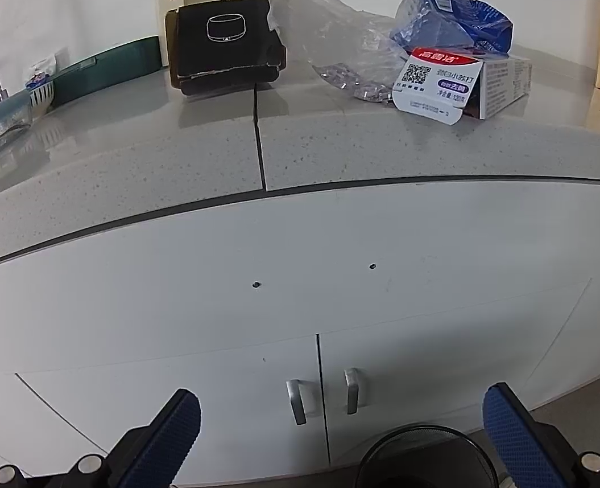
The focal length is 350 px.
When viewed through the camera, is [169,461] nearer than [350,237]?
Yes

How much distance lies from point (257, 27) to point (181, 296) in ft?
0.737

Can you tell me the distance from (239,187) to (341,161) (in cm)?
6.4

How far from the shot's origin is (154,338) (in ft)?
0.986

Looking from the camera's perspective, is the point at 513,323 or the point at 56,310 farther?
the point at 513,323

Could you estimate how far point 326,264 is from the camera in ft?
0.890

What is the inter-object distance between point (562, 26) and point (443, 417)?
1066mm

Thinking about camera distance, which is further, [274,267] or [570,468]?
[274,267]

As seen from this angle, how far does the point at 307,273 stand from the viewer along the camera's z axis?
275 mm

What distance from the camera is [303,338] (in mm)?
335

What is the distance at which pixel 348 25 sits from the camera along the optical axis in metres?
0.241

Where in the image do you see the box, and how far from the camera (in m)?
(467, 80), 0.165 m

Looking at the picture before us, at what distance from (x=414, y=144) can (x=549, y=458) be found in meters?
0.193

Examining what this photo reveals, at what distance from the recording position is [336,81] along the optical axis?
226 mm

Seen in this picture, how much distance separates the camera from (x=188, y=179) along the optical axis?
20.6 cm

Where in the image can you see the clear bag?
[342,41]

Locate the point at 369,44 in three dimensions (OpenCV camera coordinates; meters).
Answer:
(0.049, -0.159, 0.242)

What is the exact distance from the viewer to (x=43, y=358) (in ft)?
0.975

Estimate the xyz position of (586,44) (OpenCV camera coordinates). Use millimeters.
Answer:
(808, -645, 656)
